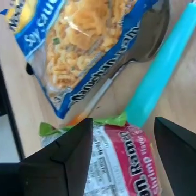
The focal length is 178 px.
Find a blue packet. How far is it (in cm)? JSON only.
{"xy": [73, 54], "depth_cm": 11.9}
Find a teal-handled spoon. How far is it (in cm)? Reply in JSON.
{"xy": [163, 62], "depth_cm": 12.1}
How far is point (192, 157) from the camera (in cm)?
6.7
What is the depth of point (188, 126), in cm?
12.9
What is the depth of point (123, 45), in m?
0.112
